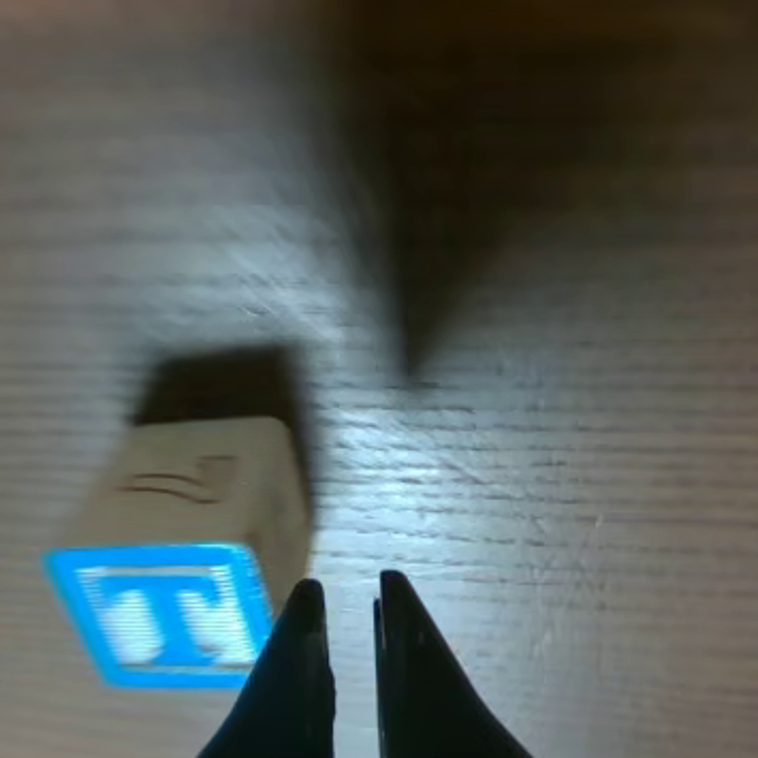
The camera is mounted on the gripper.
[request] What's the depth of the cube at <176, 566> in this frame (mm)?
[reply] Around 95 mm.
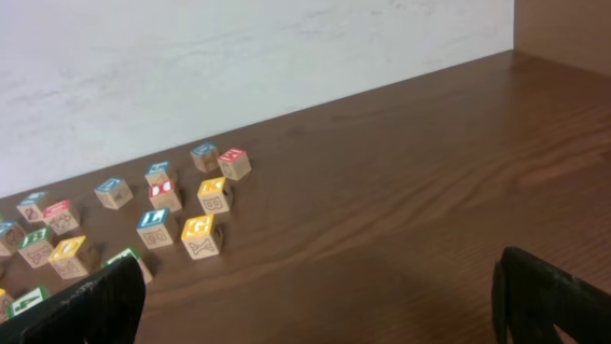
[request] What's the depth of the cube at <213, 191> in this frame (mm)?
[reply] Around 403 mm.
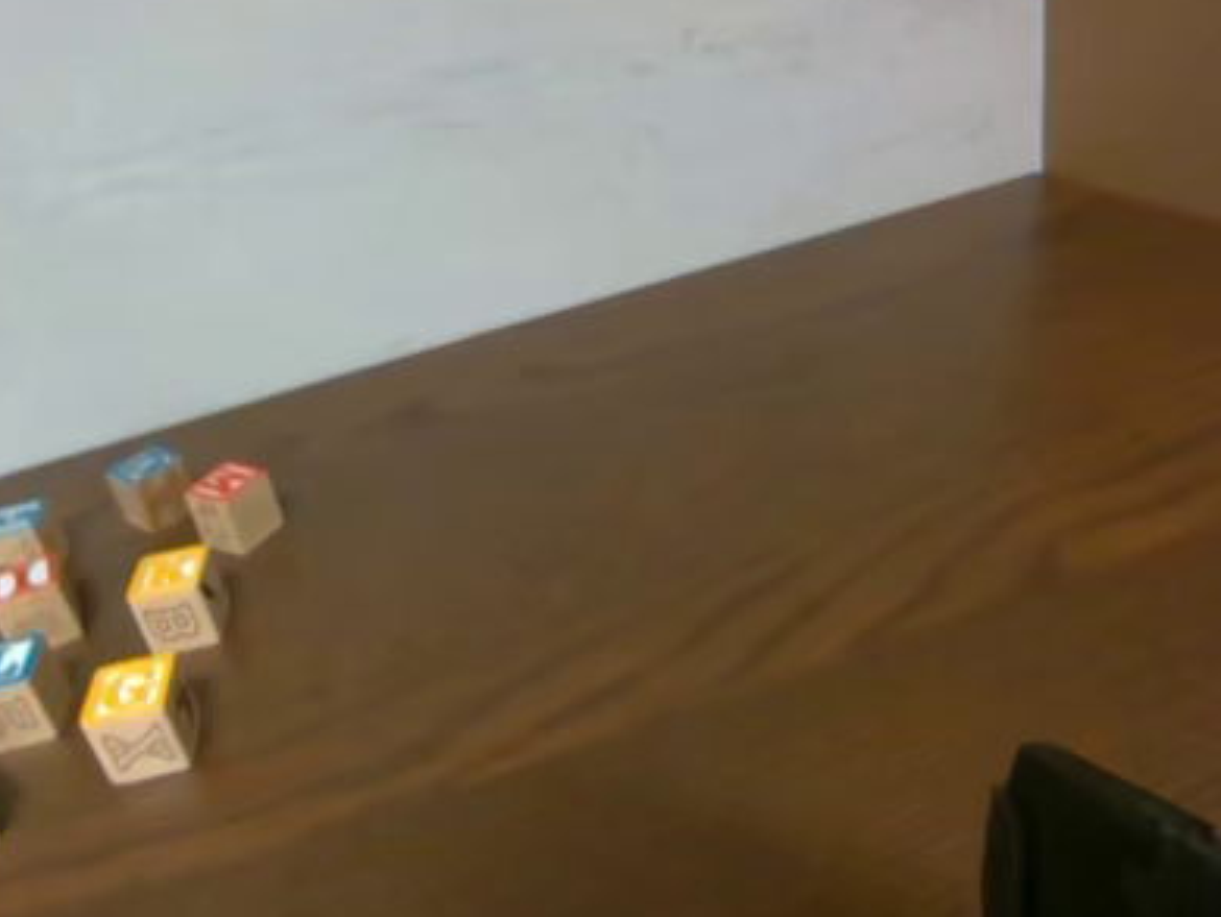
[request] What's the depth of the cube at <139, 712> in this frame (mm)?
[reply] Around 342 mm.
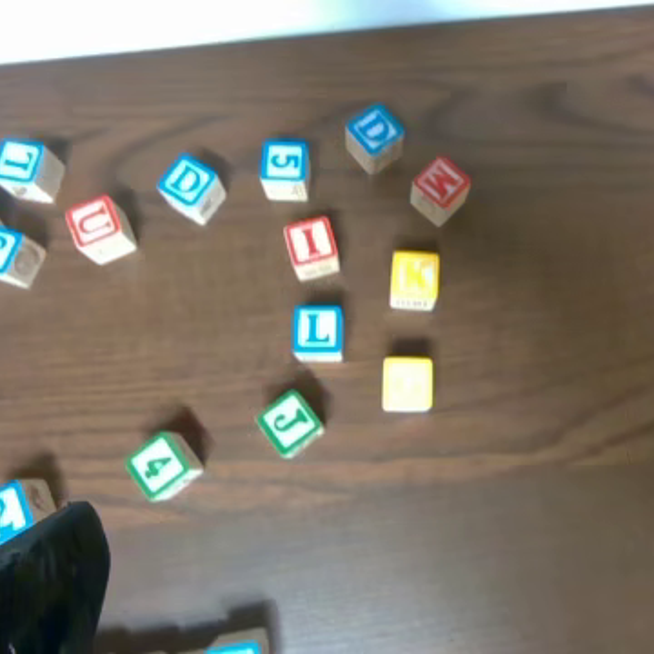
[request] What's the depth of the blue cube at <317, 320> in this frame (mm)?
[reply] Around 374 mm.
